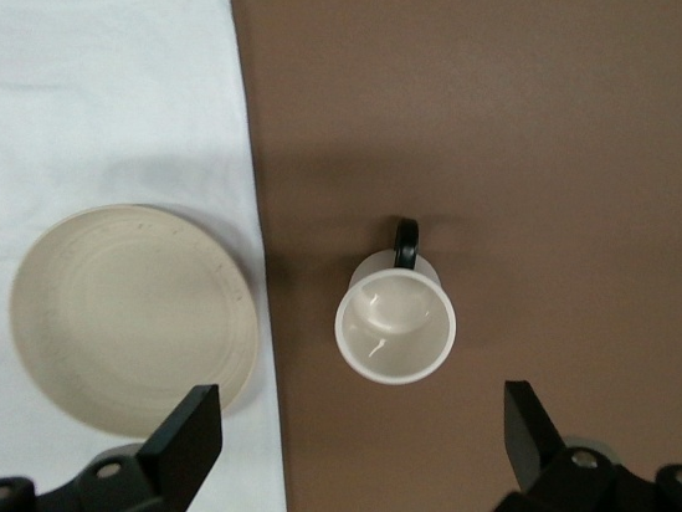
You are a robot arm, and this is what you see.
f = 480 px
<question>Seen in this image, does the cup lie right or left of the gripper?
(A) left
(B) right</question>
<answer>B</answer>
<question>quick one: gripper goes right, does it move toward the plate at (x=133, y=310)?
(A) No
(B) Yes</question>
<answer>A</answer>
